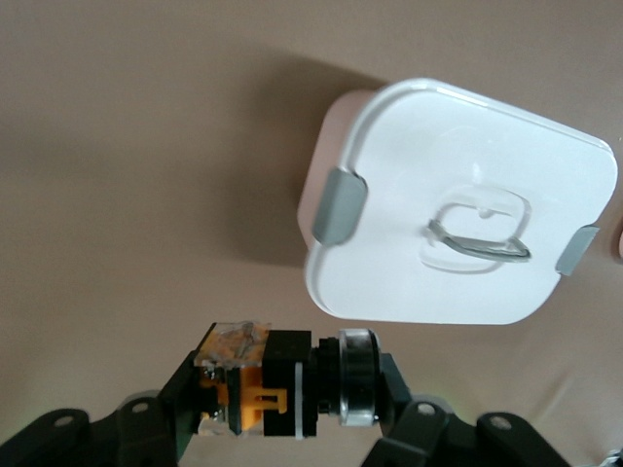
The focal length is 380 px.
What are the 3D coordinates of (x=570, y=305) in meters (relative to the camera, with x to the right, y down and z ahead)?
(0.526, 0.138, 0.767)

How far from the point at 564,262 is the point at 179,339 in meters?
0.50

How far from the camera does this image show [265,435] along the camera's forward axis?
5.04 inches

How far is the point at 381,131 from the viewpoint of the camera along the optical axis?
301 mm

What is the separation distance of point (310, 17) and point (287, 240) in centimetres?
25.9

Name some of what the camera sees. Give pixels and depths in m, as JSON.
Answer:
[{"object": "orange switch", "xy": [277, 395], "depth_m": 0.126}]

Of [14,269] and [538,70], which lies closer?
[14,269]

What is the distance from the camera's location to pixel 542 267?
0.44 metres

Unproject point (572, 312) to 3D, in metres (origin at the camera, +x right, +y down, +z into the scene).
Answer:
(0.541, 0.157, 0.783)

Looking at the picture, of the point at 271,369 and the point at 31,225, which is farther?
the point at 31,225

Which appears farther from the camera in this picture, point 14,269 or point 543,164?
point 14,269

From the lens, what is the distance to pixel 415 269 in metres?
0.38

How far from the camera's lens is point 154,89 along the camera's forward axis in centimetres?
37.4

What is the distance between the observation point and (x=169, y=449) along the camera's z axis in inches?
3.41

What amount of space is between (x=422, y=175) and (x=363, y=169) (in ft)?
0.19

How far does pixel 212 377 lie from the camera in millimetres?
129

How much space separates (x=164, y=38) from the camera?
357 mm

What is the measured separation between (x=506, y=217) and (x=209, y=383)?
1.163ft
